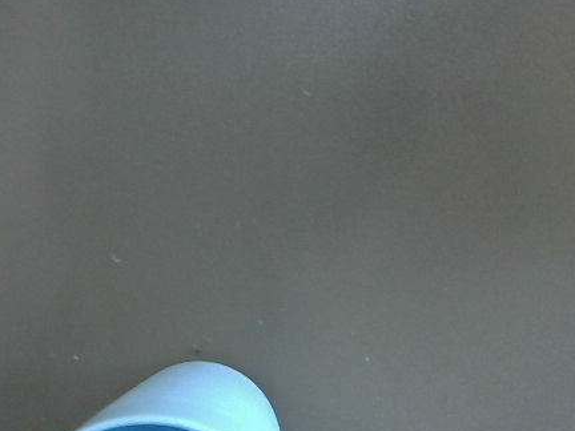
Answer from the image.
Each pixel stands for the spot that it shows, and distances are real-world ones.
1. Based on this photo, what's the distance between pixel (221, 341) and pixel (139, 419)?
66 mm
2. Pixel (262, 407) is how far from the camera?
208 mm
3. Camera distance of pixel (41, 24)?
220 mm
